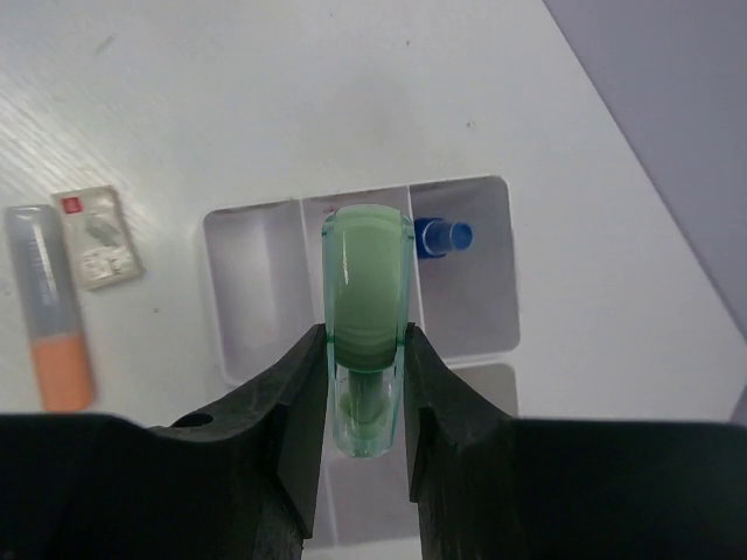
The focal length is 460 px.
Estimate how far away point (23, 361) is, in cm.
25.5
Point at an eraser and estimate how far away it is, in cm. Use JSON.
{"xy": [99, 236], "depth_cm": 25.6}
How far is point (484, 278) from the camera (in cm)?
25.4
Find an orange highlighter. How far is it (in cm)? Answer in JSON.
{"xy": [53, 338], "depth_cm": 24.8}
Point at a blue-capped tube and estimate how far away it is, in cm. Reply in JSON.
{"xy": [441, 237], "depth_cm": 23.1}
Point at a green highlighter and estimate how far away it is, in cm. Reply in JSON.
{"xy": [365, 280], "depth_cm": 13.2}
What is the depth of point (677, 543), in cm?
2.8
